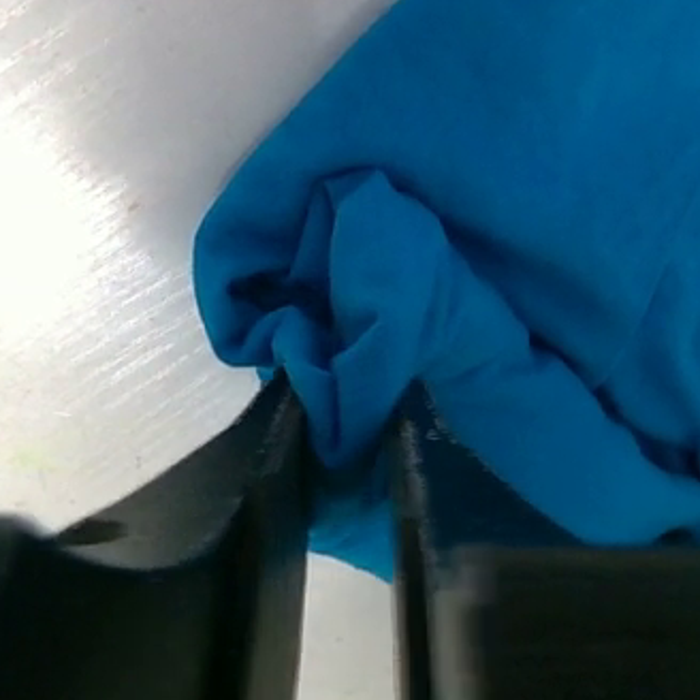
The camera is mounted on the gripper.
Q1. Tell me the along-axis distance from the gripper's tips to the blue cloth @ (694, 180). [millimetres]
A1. Around 35 millimetres.

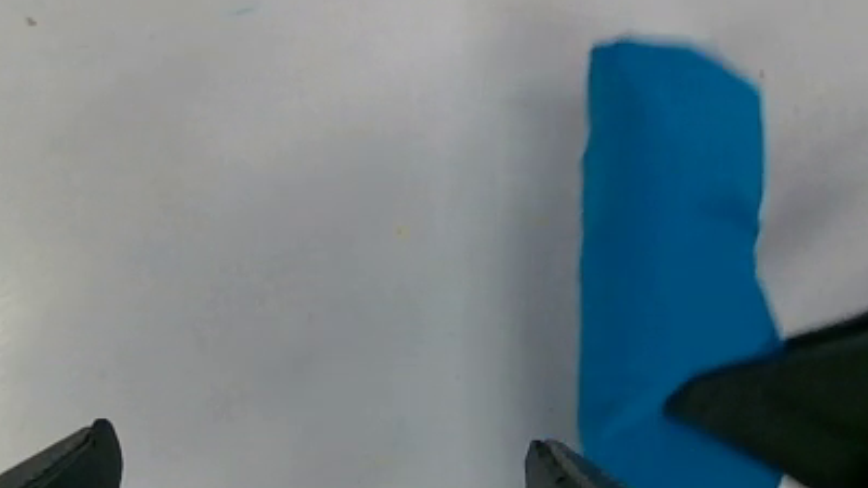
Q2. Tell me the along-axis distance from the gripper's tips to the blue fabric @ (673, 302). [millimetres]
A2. Around 126 millimetres.

